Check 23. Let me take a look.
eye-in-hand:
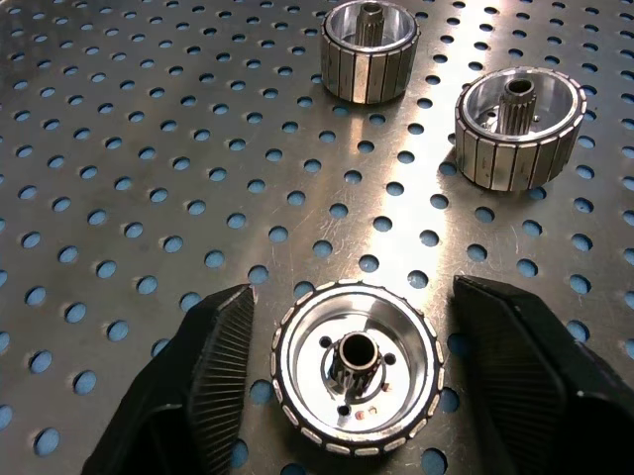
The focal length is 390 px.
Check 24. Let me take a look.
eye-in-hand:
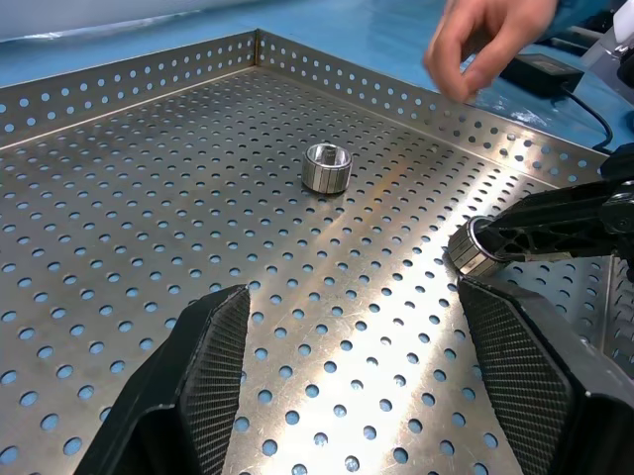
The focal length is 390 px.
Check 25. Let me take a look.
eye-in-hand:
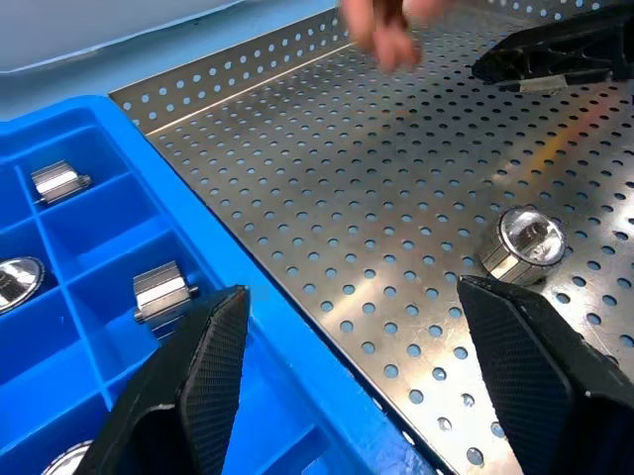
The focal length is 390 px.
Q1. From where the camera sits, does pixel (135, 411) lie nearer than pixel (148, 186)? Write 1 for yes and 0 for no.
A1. 1

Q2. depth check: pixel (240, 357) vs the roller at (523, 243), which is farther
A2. The roller at (523, 243).

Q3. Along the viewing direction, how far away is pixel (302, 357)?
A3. About 12.3 centimetres.

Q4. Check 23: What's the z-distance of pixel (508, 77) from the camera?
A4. About 13.1 centimetres.

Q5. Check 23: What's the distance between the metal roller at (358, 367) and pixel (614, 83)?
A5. About 16.7 centimetres.

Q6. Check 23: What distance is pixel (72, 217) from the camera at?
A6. About 13.2 centimetres.

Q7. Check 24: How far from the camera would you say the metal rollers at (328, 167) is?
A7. About 26.3 centimetres.

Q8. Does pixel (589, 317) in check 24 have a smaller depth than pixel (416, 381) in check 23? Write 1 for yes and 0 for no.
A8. 0

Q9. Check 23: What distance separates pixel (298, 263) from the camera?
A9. About 12.0 centimetres.

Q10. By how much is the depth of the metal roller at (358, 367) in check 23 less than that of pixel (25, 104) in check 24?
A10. 20.2 centimetres.

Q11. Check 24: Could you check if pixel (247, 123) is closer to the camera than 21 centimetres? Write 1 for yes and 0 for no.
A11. 0

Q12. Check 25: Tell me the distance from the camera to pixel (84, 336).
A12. About 15.5 centimetres.

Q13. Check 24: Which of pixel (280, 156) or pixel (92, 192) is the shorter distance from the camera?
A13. Pixel (92, 192).

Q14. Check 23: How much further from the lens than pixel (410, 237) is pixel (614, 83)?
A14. About 3.6 centimetres.

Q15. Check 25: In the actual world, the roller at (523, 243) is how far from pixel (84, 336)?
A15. About 21.8 centimetres.

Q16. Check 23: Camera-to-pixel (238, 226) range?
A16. About 13.0 centimetres.

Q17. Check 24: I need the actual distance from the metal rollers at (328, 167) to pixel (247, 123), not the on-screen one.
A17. About 12.2 centimetres.

